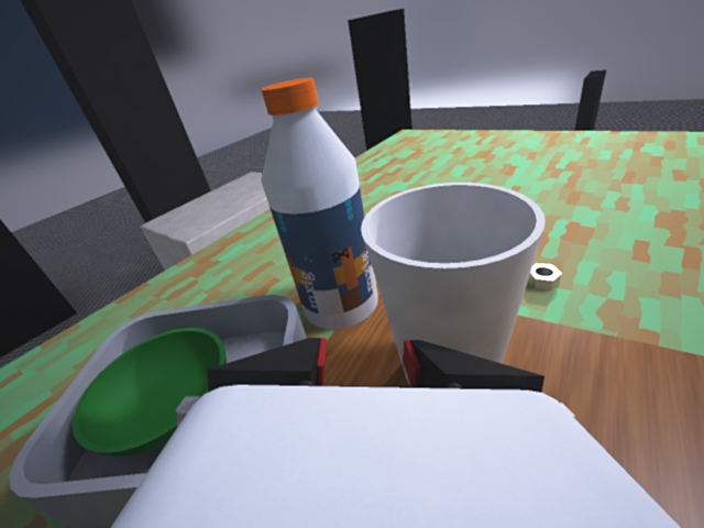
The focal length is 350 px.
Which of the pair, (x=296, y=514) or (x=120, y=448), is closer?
(x=296, y=514)

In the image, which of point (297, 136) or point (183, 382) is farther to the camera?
point (183, 382)

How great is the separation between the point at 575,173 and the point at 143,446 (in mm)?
476

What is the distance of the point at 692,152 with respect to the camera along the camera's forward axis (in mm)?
401

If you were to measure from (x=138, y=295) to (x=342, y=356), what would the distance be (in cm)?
23.7

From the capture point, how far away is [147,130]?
181.2cm

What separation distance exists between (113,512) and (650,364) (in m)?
0.29

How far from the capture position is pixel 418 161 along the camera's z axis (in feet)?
1.74

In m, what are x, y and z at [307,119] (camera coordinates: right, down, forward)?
(-0.025, -0.081, 0.196)

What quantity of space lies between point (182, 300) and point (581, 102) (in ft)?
7.46

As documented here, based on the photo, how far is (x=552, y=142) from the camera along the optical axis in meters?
0.50

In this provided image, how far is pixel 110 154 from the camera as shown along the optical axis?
5.896ft

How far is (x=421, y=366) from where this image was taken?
0.357ft

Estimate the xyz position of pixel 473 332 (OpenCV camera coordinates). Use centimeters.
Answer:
(5.2, 2.9, 14.9)

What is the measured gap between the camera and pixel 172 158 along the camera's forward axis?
193.9 centimetres

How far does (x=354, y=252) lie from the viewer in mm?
232

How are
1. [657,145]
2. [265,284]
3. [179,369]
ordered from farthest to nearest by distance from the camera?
[657,145] → [265,284] → [179,369]
